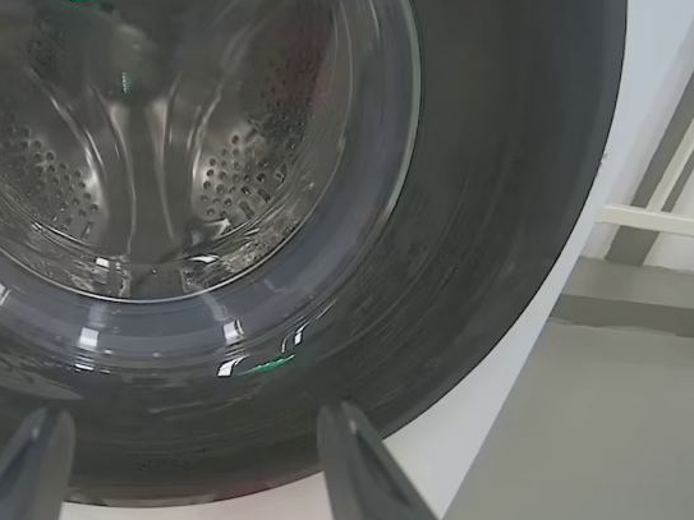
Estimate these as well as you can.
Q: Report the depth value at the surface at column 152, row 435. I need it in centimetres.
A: The camera is separated from the surface at column 152, row 435 by 37.8 centimeters.
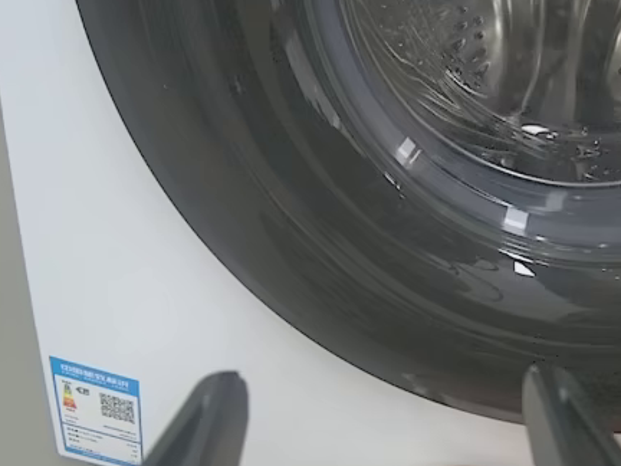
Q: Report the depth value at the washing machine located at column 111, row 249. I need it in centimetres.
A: The camera is separated from the washing machine located at column 111, row 249 by 43.8 centimeters.
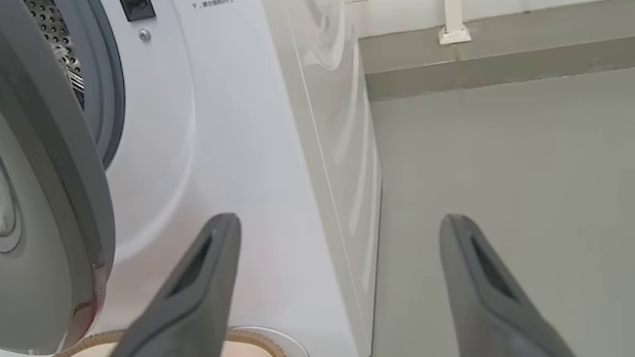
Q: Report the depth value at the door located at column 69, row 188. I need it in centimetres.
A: The camera is separated from the door located at column 69, row 188 by 26.6 centimeters.
